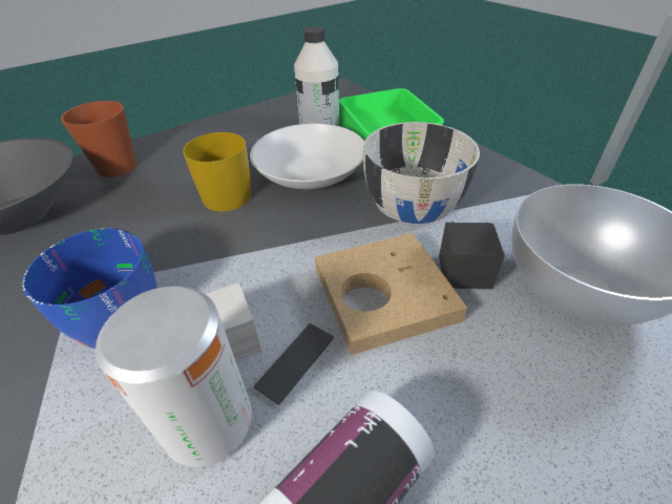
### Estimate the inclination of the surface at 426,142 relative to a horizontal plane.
84 deg

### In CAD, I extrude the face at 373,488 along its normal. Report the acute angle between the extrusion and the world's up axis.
36 deg

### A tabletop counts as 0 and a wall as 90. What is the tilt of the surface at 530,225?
66 deg

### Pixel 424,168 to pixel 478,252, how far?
7.9 inches

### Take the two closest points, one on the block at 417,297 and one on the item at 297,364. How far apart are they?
0.3 inches

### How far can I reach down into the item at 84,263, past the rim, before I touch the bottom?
2.5 inches

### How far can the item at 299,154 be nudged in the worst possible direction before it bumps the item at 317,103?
0.7 inches

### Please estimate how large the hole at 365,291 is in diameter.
1.9 inches

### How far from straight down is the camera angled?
47 deg

